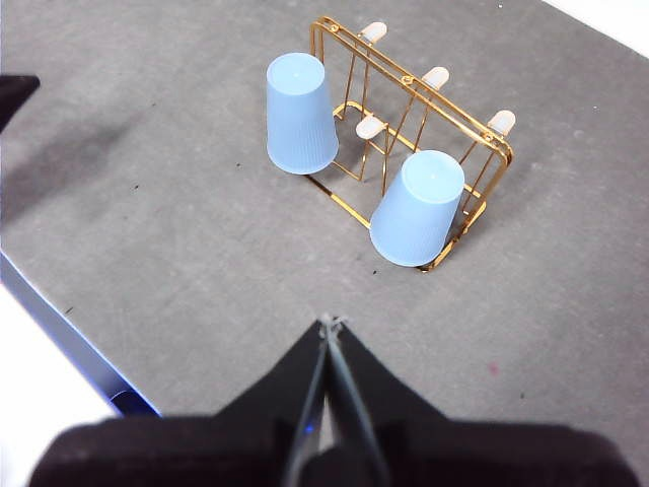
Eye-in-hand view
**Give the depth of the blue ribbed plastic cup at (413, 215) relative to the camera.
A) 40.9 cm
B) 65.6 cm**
A

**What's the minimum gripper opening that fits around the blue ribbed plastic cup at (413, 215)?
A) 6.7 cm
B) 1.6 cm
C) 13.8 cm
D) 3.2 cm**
A

